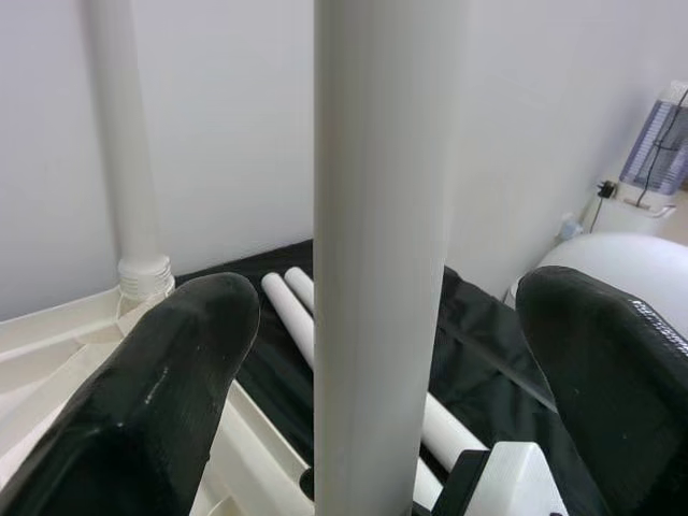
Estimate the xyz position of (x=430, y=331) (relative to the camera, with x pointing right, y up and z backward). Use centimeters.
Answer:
(1.8, -1.5, -9.3)

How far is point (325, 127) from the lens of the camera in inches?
3.01

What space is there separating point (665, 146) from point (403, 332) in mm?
1397

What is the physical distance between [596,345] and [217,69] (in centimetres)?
48.0

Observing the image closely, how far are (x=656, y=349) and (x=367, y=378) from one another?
0.049 m

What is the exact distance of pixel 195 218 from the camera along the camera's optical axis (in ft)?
1.719

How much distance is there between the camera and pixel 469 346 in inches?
21.29

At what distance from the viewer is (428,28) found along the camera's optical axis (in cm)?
6.9

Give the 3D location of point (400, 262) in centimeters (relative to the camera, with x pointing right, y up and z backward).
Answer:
(1.0, -0.1, -8.2)

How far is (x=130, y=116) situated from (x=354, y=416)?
427 mm

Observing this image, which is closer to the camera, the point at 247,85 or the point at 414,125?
the point at 414,125

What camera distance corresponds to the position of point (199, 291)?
8.3 centimetres

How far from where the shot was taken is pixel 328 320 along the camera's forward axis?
89mm

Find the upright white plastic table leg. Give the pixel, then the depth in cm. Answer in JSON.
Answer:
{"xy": [378, 247], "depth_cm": 8.0}

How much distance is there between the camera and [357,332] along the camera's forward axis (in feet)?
0.284

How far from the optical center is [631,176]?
124.9 cm

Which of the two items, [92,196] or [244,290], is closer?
[244,290]
